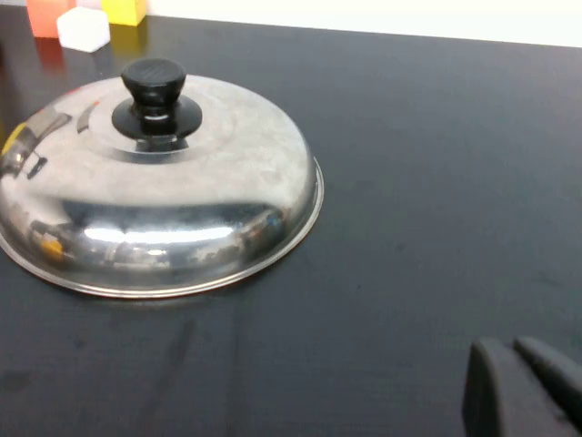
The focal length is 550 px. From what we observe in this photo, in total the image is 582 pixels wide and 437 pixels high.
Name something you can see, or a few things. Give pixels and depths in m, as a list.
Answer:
- lid [159, 187]: 0.293 m

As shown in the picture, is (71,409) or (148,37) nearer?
(71,409)

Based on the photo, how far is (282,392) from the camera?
0.248 m

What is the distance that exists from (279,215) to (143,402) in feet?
0.409

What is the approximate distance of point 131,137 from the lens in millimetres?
312

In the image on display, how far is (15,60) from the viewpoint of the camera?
1.488 feet

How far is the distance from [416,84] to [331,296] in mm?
269

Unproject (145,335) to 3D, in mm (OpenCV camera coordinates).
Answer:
(-66, 53, 263)

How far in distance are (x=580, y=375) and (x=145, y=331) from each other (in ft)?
0.677

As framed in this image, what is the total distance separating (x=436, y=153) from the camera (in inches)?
16.05

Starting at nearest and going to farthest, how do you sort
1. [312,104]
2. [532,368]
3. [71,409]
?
[532,368] → [71,409] → [312,104]

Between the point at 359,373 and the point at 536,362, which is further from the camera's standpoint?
the point at 359,373

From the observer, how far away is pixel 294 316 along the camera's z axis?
280 mm

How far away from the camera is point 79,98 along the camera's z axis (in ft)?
1.165

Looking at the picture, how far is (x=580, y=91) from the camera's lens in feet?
1.697

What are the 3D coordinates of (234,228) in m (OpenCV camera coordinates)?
(-0.026, 0.002, 0.292)

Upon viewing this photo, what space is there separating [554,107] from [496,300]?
0.849ft

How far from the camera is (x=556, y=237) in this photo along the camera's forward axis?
354 mm
